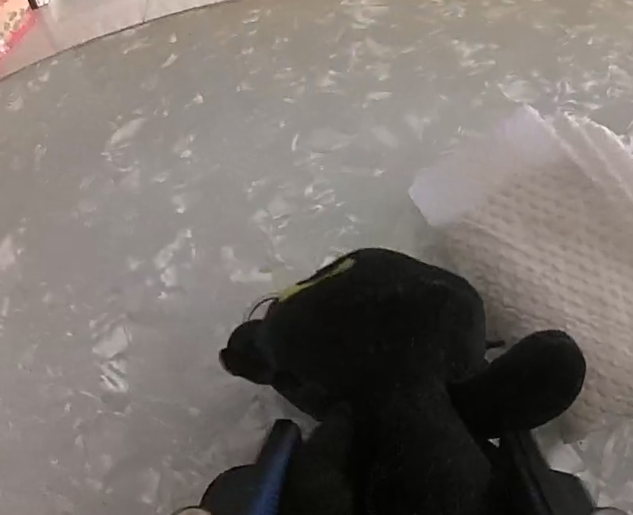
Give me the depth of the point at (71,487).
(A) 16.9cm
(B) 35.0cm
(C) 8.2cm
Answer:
A
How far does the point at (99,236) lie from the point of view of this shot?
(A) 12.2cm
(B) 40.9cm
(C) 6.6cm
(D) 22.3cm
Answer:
D
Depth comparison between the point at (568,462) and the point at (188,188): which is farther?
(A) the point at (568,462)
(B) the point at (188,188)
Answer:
B
